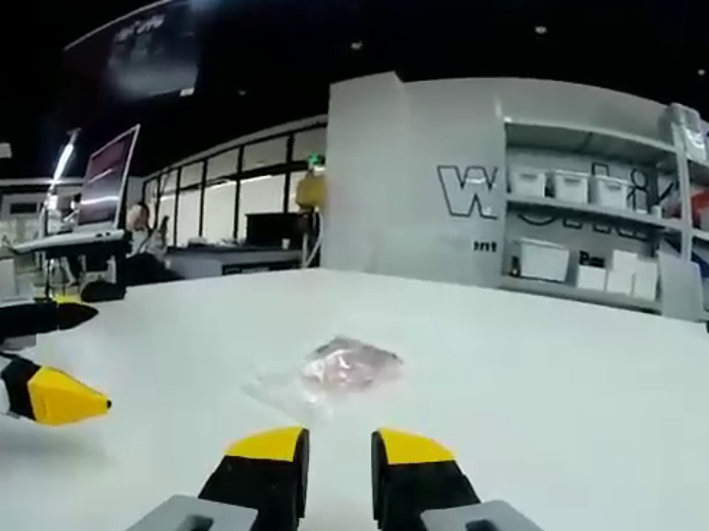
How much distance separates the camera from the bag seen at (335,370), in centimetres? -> 24.5 centimetres
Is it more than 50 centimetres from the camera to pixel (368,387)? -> no
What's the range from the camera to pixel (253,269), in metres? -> 2.406 metres
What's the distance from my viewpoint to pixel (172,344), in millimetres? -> 291 millimetres
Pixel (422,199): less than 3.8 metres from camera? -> yes
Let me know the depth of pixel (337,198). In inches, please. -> 112.7 inches
